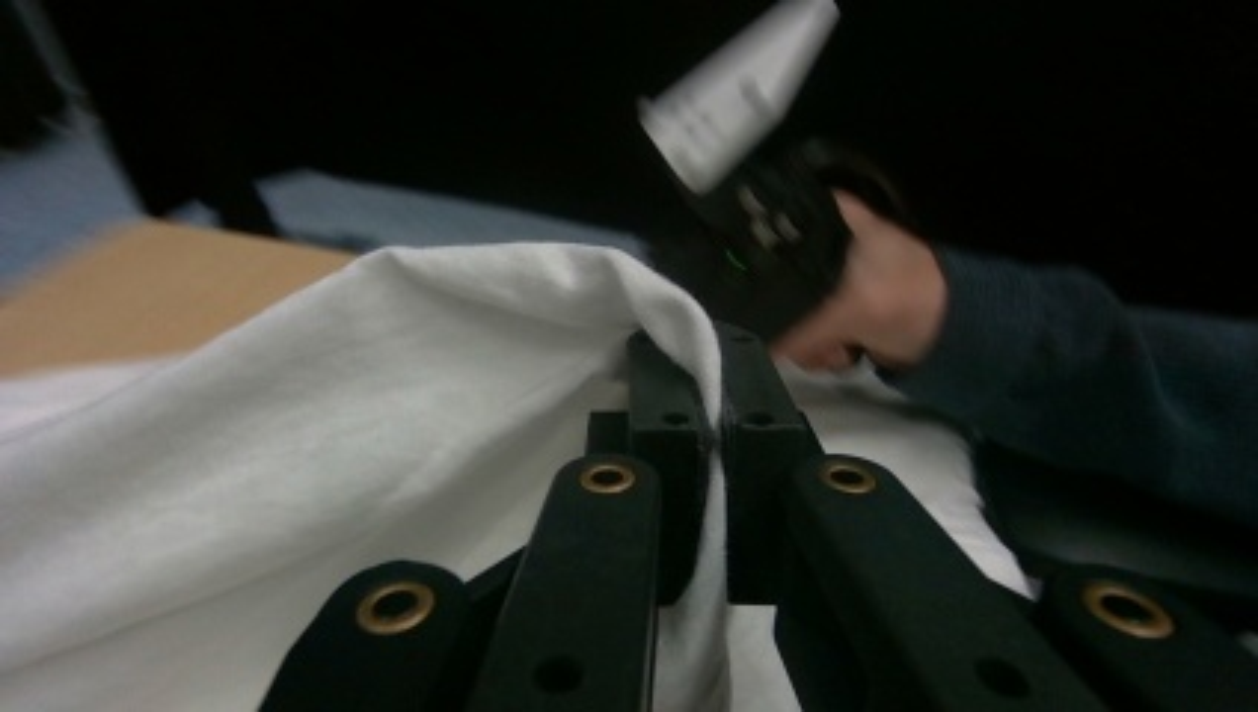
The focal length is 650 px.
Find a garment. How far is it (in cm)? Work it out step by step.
Pixel: (1108, 384)
Opposite edges: (1066, 467), (1118, 300)
Span in the image = sqrt((1118 - 1066)**2 + (467 - 300)**2) = 175 px
Actual span ~ 8.8 cm
Depth = focal length * actual span / span in the image = 650 * 8.8 / 175 = 32.7 cm
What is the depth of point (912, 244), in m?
0.292
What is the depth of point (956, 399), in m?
0.321
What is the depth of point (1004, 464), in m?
0.344
